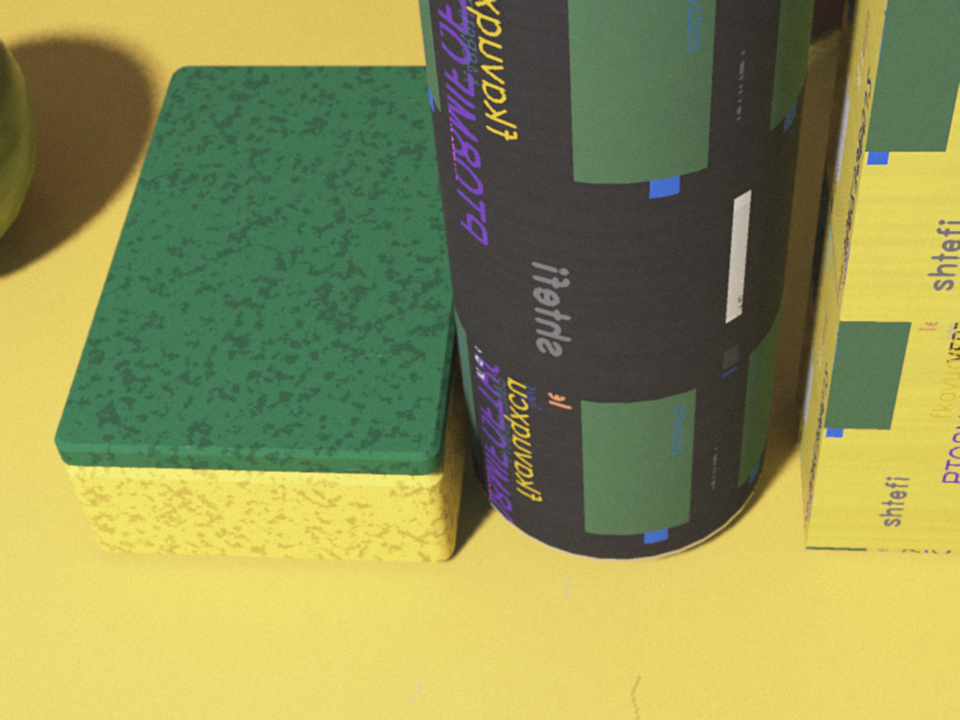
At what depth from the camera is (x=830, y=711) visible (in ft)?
0.848

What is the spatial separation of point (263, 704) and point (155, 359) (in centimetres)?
6.1

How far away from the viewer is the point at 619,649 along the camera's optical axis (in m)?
0.269

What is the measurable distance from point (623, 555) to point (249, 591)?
2.57 inches

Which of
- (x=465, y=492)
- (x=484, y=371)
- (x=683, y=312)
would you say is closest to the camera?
(x=683, y=312)

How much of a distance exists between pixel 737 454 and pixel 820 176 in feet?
0.317

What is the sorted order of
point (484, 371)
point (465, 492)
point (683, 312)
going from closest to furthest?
point (683, 312) → point (484, 371) → point (465, 492)

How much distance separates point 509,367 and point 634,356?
0.021 m

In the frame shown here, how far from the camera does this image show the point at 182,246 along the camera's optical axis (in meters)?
0.293

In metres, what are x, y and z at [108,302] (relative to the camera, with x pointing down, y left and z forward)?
(-0.010, 0.066, 0.285)

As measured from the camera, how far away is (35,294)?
33.2 centimetres

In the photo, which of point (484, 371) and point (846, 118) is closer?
point (846, 118)

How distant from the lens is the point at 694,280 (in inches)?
8.86

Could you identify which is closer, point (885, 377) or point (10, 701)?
point (885, 377)

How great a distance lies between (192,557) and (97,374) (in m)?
0.038

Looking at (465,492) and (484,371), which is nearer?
(484,371)

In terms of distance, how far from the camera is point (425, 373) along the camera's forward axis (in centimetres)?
26.9

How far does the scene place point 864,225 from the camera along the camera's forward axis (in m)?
0.219

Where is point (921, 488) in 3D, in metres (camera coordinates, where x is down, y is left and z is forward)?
(0.021, -0.072, 0.262)

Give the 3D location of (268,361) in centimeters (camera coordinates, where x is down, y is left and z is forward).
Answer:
(0.0, 3.6, 27.3)

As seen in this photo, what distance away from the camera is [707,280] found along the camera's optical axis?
226 mm

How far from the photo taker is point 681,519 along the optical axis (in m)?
0.268
